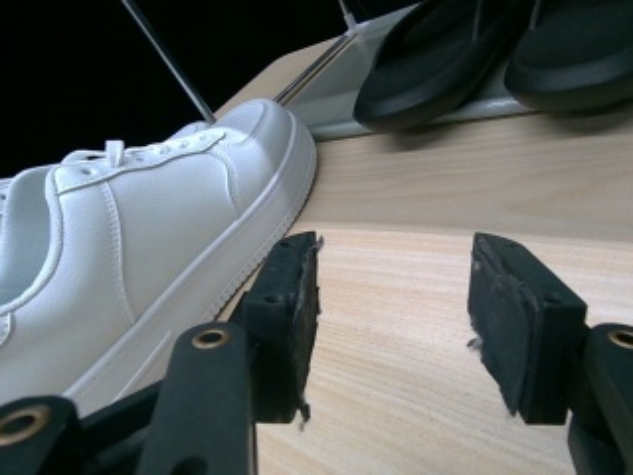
Need the camera-distance difference: the surface at x=220, y=84 minus the surface at x=382, y=99. Measure in mm. Tell me briefly.
Roughly 1272 mm farther from the camera.
Say how much deeper the surface at x=159, y=117 sits than the surface at x=416, y=412. Measure in mm. Tell me briefly.
About 1023 mm.
How much extra depth does the surface at x=457, y=141 have over the surface at x=62, y=204 in mm? Tell me briefly.
Looks like 50 mm.
How far from the surface at x=382, y=99 is the surface at x=220, y=84 in mm? Answer in a sentence.
It's about 1400 mm.
How far away from the viewer does the surface at x=206, y=369 sit in mm? Tell me briefly.
Somewhere near 63 mm.
What's the 3D distance the surface at x=206, y=369 to the surface at x=159, y=117 in mm? Answer in a sentence.
They're about 1222 mm apart.
